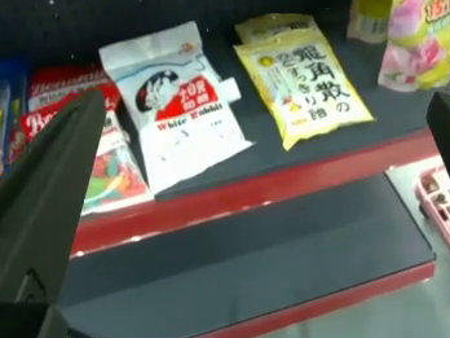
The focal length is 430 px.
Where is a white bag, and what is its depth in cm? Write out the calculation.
Location: (176, 95)
Endpoints: (133, 118), (232, 80)
Size in pixels = sqrt((232 - 133)**2 + (118 - 80)**2) = 106 px
Real size ~ 14.3 cm
Depth = focal length * real size / size in pixels = 430 * 14.3 / 106 = 58.0 cm
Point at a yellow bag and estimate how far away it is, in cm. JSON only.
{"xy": [313, 102], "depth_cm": 56.6}
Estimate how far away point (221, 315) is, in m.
0.80
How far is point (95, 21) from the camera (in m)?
0.63
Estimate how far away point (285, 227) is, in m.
0.91
